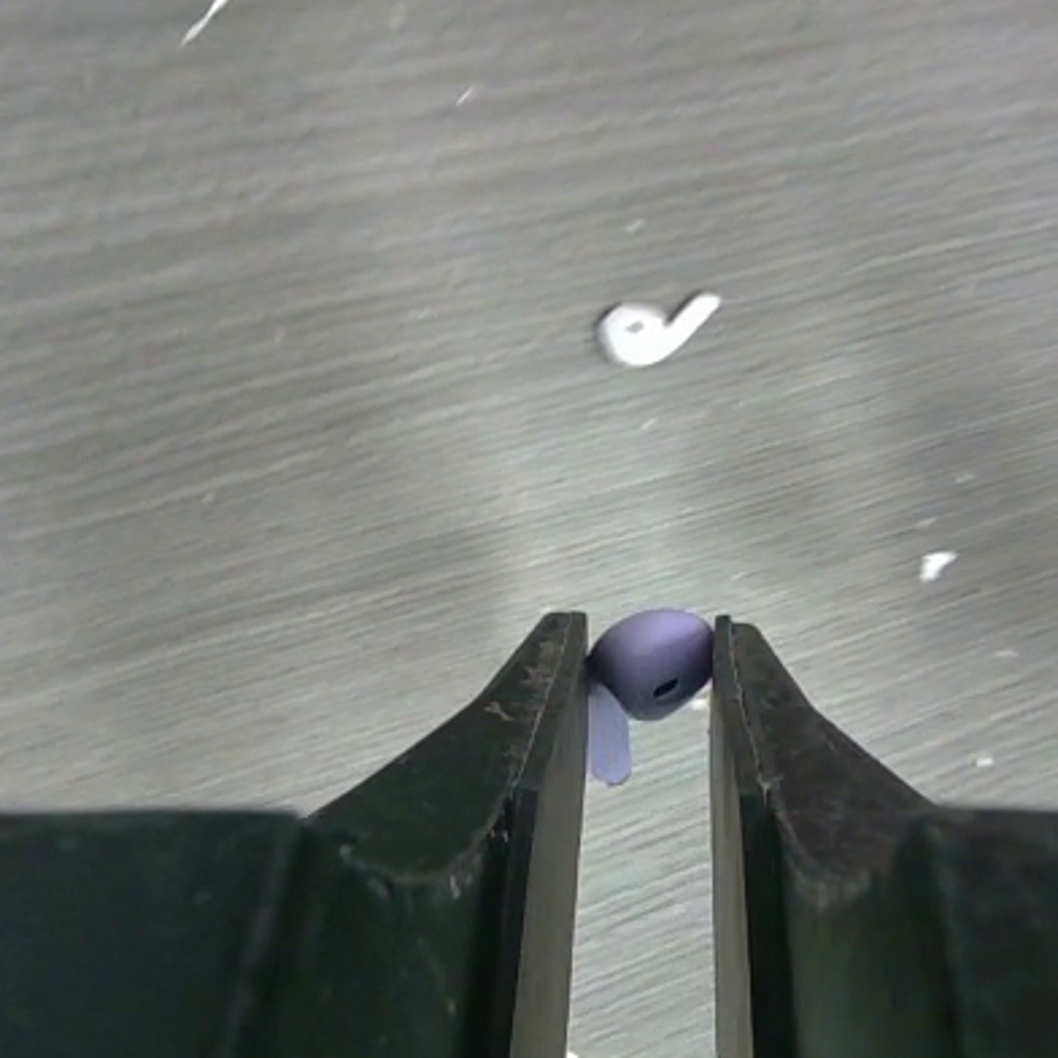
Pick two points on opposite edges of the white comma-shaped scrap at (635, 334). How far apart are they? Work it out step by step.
True size ≈ 2.9 cm
Edges: (598, 340), (703, 325)
Size in pixels = √((703 − 598)² + (340 − 325)²) = 106 px
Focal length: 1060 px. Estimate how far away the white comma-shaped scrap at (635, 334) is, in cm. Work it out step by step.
Distance = focal length × true size ÷ size in pixels = 1060 × 2.9 ÷ 106 = 29.0 cm
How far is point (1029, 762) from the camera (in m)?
0.32
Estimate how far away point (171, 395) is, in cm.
25.0
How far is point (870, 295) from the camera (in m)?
0.30
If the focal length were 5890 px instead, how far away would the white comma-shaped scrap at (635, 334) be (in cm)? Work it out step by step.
Distance = focal length × true size ÷ size in pixels = 5890 × 2.9 ÷ 106 = 161.1 cm
